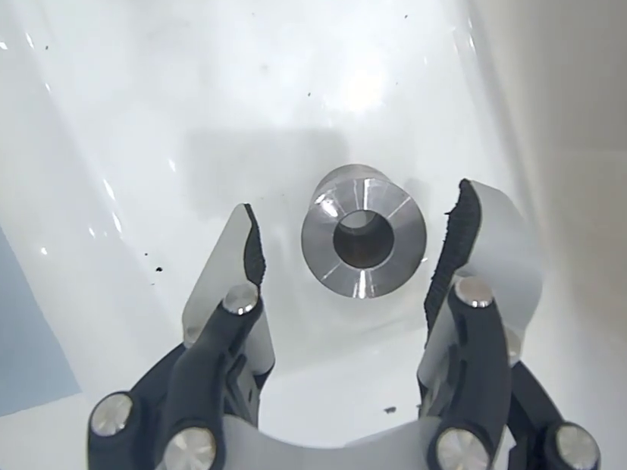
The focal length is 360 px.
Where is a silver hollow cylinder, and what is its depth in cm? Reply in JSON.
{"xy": [349, 201], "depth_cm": 11.0}
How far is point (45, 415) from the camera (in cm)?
17.9
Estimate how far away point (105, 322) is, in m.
0.17
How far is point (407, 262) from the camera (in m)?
0.11
